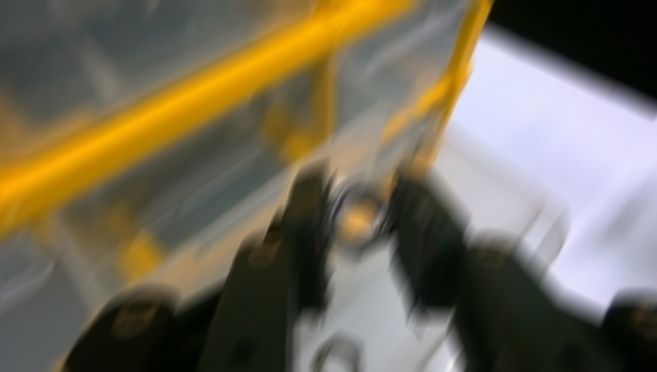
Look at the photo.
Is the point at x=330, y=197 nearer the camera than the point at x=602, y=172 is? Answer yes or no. yes
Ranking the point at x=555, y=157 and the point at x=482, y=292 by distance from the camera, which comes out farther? The point at x=555, y=157 is farther.
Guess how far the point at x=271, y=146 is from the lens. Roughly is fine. 222 mm or so.
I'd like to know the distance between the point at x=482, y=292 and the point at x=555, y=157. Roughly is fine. That's roughly 376 mm.
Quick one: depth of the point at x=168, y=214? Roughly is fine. Close to 198 mm.
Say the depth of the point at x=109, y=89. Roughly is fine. Close to 94 mm.
